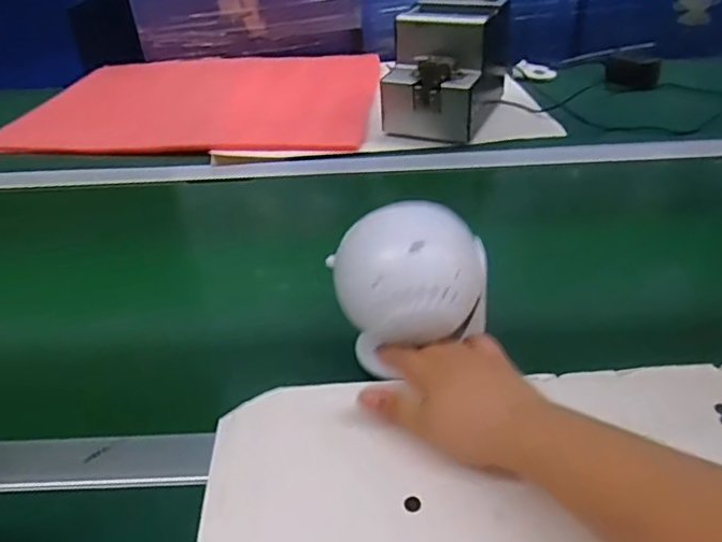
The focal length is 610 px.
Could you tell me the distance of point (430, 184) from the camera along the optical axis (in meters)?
1.635

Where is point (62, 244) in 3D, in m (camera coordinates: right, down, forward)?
(-0.611, -0.054, 1.244)

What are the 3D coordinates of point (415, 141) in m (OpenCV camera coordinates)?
(0.075, -0.178, 0.834)

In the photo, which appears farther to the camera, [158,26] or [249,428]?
[158,26]

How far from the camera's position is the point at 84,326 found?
1308 millimetres

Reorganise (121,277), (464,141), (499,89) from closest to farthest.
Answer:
(464,141) < (499,89) < (121,277)

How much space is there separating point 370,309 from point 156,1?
0.926m

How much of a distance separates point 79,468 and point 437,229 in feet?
0.964

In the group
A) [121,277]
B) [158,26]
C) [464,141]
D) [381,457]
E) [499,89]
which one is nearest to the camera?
[381,457]

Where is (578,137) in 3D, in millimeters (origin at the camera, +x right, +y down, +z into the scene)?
(296, -182, 828)

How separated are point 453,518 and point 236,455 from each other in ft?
0.487

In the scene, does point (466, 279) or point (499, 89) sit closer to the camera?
point (466, 279)

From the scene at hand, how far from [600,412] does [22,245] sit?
1.169 m

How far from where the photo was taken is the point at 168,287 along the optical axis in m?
1.352

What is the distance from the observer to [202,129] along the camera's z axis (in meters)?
0.978

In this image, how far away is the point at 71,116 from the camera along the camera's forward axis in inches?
39.21

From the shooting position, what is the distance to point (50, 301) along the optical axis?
4.223 feet

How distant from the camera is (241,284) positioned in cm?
138.5

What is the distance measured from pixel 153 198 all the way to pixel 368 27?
56.3 cm

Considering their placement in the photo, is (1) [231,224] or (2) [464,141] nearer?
(2) [464,141]

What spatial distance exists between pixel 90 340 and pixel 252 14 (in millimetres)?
764

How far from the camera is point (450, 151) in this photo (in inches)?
32.50

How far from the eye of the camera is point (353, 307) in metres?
0.442
